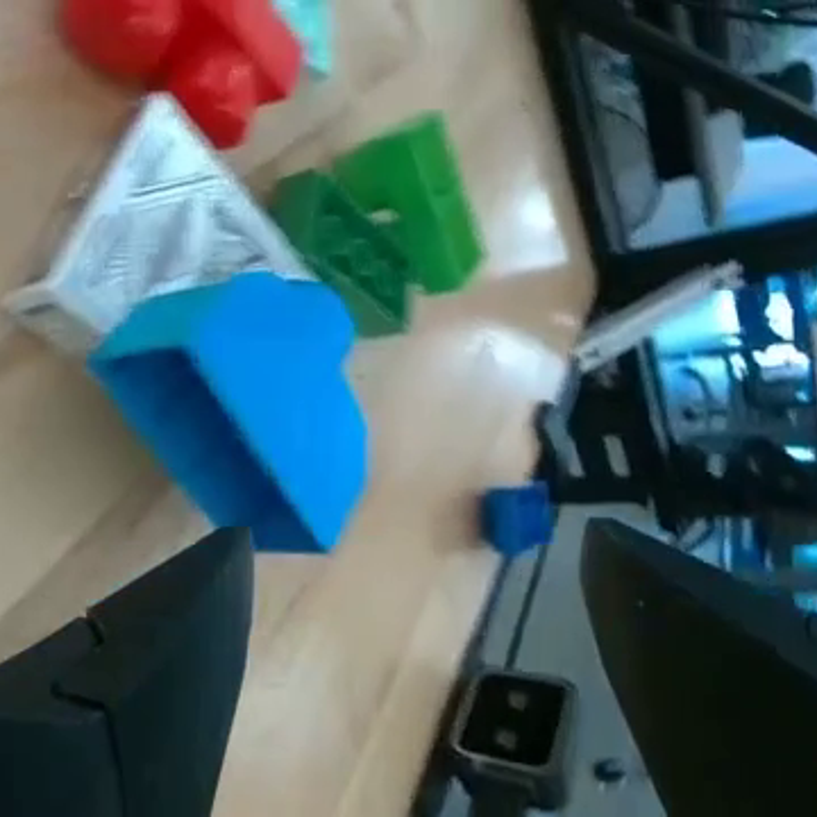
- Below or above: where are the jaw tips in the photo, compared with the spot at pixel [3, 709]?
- In the photo, the jaw tips are above the spot at pixel [3, 709].
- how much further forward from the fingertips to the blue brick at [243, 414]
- Roughly 1.7 in.
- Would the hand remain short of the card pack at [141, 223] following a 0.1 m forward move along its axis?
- No.
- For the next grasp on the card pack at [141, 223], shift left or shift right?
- The card pack at [141, 223]? left.
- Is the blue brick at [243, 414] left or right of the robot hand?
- From what I can see, left.
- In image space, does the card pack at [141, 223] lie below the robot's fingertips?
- No.
